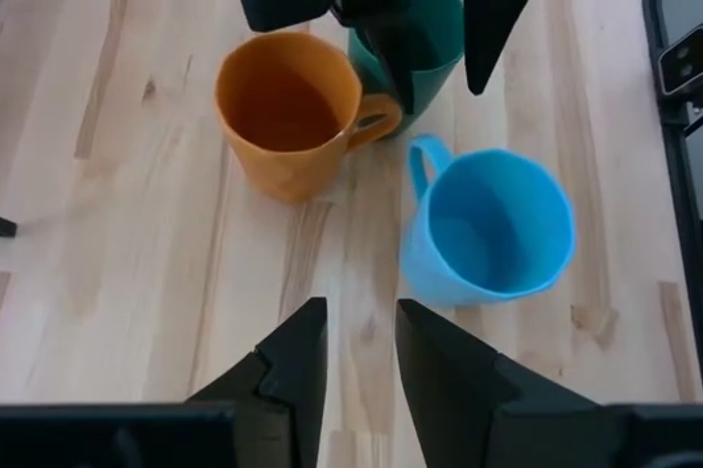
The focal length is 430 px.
Is the orange mug at (292,104) the wrong answer to 'which is more to the right in this image, the orange mug at (292,104) or the green cup at (430,41)?'
Answer: yes
Which gripper side, left or right, should face the green cup at (430,41) for a sideways push, as the camera sees it?
Answer: right
Does moving the light blue mug at (488,239) to the image centre require increasing its x-coordinate?
Answer: no
